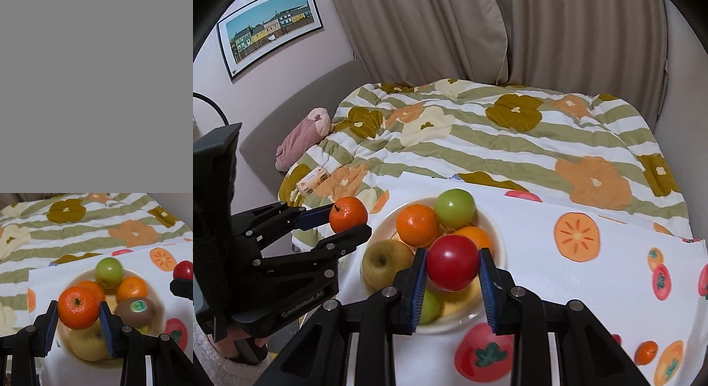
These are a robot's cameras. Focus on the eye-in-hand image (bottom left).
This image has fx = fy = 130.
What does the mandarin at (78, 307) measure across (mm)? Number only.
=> 35
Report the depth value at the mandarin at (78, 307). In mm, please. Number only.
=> 99
